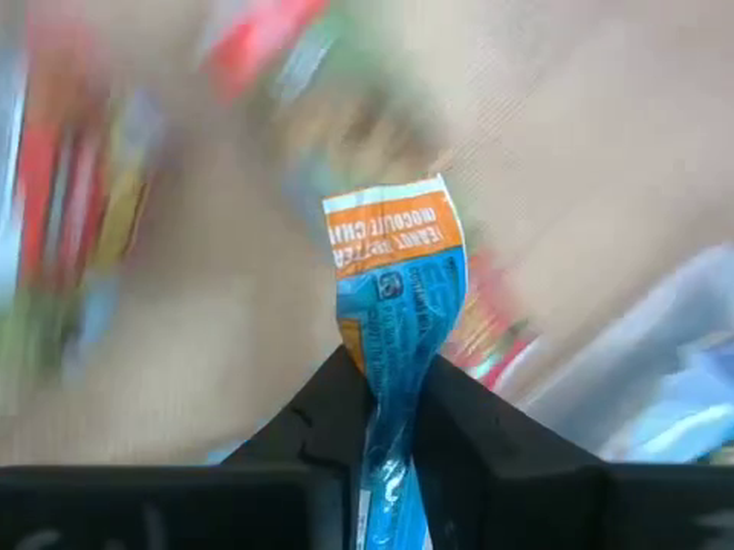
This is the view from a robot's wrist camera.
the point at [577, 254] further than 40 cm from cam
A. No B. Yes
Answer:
A
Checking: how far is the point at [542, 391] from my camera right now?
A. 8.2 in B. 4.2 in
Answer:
A
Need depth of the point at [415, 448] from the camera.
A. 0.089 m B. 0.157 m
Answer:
A
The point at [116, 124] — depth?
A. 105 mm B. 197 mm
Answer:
A
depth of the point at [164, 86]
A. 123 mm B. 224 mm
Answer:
A
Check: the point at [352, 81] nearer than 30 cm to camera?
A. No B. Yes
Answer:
B
